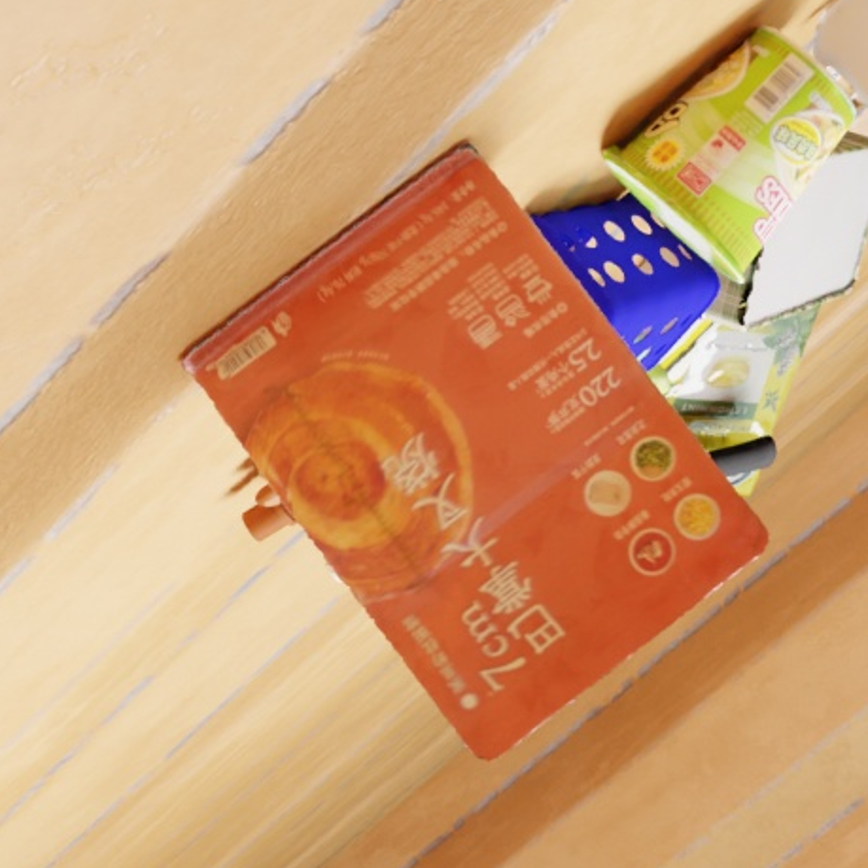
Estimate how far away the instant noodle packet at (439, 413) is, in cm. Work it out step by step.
Edge pixels: (307, 257), (618, 666)
True size ≈ 22.8 cm
Size in pixels = √((618 − 307)² + (666 − 257)²) = 514 px
Focal length ≈ 1740 px
Depth = focal length × true size / size in pixels = 1740 × 22.8 / 514 = 77.2 cm
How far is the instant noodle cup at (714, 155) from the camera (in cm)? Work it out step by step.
Edge pixels: (816, 62), (662, 225)
True size ≈ 11.7 cm
Size in pixels = √((816 − 662)² + (225 − 62)²) = 224 px
Depth = focal length × true size / size in pixels = 1740 × 11.7 / 224 = 90.9 cm
